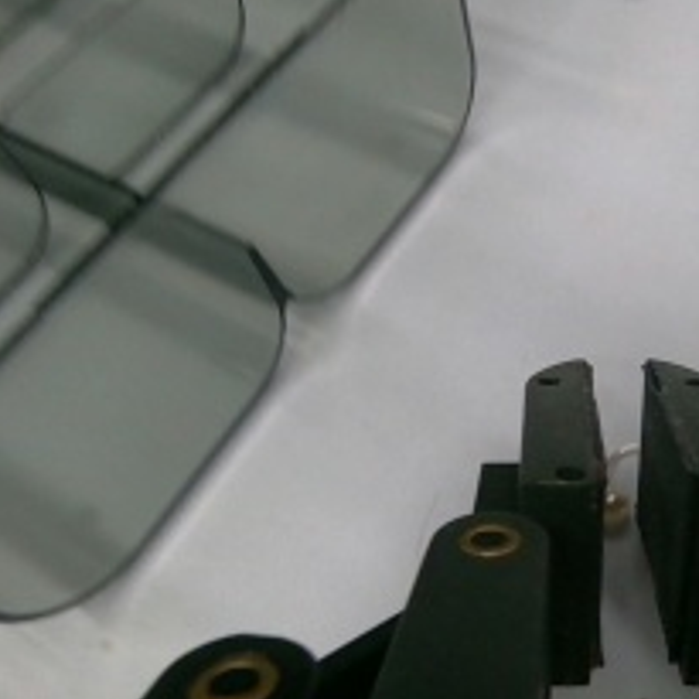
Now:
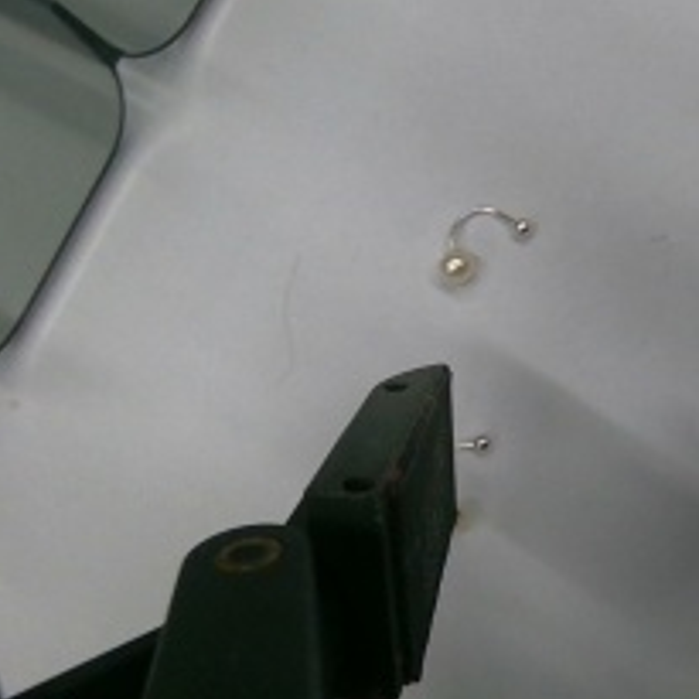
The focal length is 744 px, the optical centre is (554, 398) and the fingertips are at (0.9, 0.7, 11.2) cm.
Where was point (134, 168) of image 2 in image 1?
[278, 404]
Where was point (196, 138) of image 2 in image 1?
[342, 377]
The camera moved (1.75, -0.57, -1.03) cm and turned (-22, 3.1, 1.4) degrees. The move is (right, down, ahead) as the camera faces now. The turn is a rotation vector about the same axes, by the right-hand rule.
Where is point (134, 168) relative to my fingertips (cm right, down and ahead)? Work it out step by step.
Match in image 1: (278, 404)
Lens distortion: small
Corrected for the turn = (278, 404) rotated by (22, -3.1, -1.4) degrees = (205, 109)
Parallax in x = 205 − 134 = 71 px
Pixels from centre = 205 − 554 = -349 px
Depth = (focal length × move right − pixels from centre × move ahead) / parallax = (744 × 1.75 − (-349) × (-1.03)) / 71 = (1302 − 359.47) / 71 = 942.53 / 71 = 13.3 cm
Right of the camera = (x − centre x) × depth / focal length = (134 − 554) × 13.3 / 744 = -7.5 cm
Down from the camera = (y − centre y) × depth / focal length = (168 − 398) × 13.3 / 744 = -4.1 cm
From the fingertips = (right, down, depth) − fingertips = (-7.5, -4.1, 13.3) − (0.9, 0.7, 11.2) = (-8.4, -4.8, 2.1) cm
Is that point where the fingertips would close? no
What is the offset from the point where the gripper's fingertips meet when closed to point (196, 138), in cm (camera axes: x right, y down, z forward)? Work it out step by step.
Match in image 1: (342, 377)
Lens distortion: small
Corrected for the turn = (342, 377) rotated by (22, -3.1, -1.4) degrees = (272, 76)
Parallax in x = 272 − 196 = 76 px
Pixels from centre = 272 − 554 = -282 px
Depth = (focal length × move right − pixels from centre × move ahead) / parallax = (744 × 1.75 − (-282) × (-1.03)) / 76 = (1302 − 290.46) / 76 = 1011.54 / 76 = 13.3 cm
Right of the camera = (x − centre x) × depth / focal length = (196 − 554) × 13.3 / 744 = -6.4 cm
Down from the camera = (y − centre y) × depth / focal length = (138 − 398) × 13.3 / 744 = -4.6 cm
From the fingertips = (right, down, depth) − fingertips = (-6.4, -4.6, 13.3) − (0.9, 0.7, 11.2) = (-7.3, -5.3, 2.1) cm
Is that point where the fingertips would close? no
